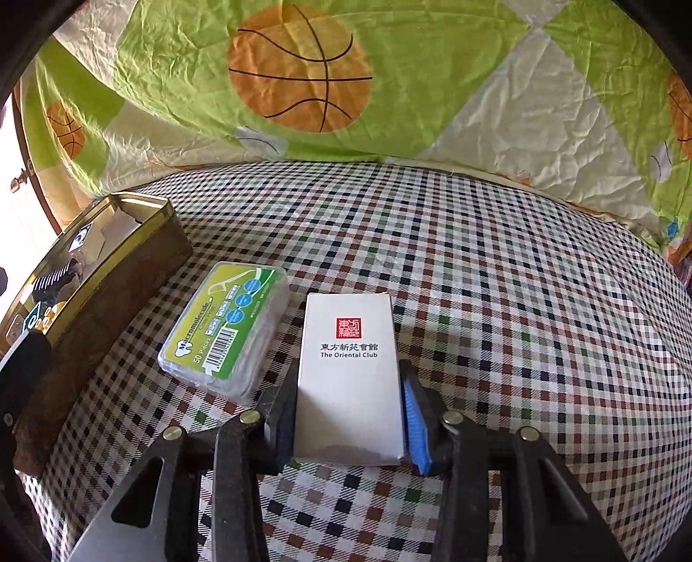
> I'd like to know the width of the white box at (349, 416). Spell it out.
Thirty-nine millimetres.
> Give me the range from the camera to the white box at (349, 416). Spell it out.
Ninety millimetres.
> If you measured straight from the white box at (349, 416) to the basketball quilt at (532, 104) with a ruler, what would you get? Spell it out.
Three hundred fourteen millimetres.
